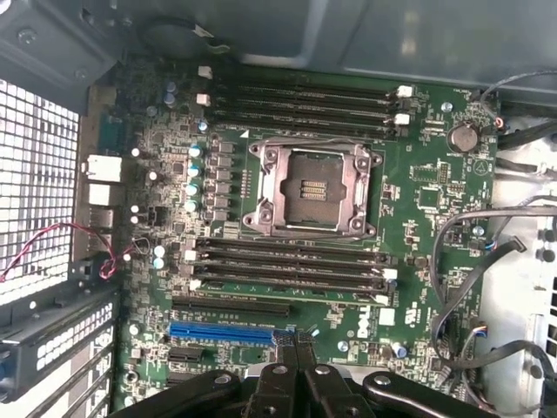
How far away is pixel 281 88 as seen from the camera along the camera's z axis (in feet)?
0.88

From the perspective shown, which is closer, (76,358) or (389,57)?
(76,358)

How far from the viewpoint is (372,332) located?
0.28 m

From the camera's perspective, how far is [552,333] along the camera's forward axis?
277mm

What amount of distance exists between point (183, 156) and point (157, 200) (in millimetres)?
41

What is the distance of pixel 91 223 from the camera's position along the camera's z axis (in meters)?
0.25

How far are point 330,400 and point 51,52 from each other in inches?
7.98

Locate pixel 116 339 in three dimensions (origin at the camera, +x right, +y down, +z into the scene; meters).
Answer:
(-0.128, 0.100, 0.270)

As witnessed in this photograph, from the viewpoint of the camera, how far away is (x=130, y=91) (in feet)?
0.88

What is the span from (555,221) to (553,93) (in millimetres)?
101

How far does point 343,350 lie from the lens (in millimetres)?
275

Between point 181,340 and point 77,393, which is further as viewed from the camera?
point 181,340

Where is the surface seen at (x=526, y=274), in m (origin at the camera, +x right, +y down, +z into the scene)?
(0.212, 0.053, 0.290)

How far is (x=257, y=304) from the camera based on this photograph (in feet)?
0.89

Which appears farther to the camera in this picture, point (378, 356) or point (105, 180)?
point (378, 356)

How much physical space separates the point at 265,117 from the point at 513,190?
0.22 m

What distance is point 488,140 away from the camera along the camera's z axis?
10.76 inches

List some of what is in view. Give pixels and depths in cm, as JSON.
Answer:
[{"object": "CPU socket", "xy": [311, 189], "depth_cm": 26.9}, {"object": "motherboard", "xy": [417, 261], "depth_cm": 27.4}]
